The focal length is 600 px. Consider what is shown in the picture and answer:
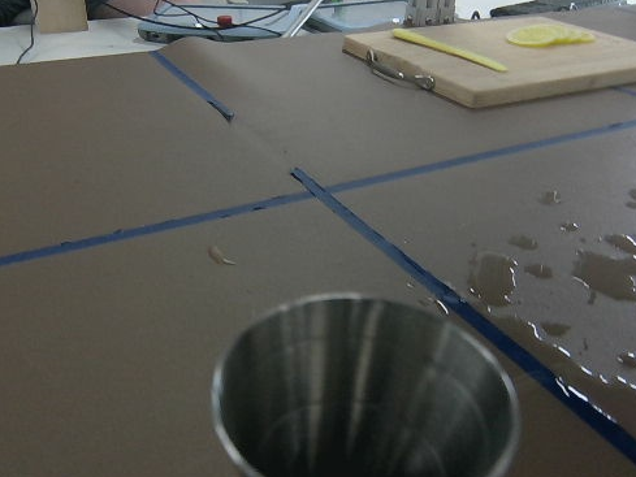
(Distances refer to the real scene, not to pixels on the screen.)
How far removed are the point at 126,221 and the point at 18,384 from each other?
139 mm

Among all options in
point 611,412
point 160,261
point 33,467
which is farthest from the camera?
point 160,261

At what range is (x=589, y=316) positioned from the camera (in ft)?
1.016

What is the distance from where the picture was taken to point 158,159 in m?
0.448

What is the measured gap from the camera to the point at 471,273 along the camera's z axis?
1.108ft

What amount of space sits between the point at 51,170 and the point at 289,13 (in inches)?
36.40

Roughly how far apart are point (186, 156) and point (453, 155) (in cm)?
20.5

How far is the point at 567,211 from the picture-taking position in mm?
405

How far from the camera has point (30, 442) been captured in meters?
0.227

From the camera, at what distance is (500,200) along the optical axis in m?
0.414

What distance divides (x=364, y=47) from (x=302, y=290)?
449 mm

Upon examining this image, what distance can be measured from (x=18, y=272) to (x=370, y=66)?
45.9 cm

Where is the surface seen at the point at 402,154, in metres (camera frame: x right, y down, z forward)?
(0.065, -0.065, 0.472)

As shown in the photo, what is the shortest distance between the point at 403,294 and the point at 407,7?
2.068ft

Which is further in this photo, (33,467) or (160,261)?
(160,261)

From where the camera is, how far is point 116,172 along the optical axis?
426mm

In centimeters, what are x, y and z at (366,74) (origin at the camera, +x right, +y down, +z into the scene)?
(5.1, -17.4, 64.7)

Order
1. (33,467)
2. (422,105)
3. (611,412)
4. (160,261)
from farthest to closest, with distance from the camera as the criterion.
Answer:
(422,105) → (160,261) → (611,412) → (33,467)

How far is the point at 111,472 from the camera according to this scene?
0.218 m

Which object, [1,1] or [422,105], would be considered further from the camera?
[1,1]

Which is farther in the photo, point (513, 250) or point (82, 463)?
point (513, 250)

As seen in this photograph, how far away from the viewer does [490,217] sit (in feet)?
1.291

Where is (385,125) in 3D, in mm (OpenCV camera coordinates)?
(58, -97, 525)
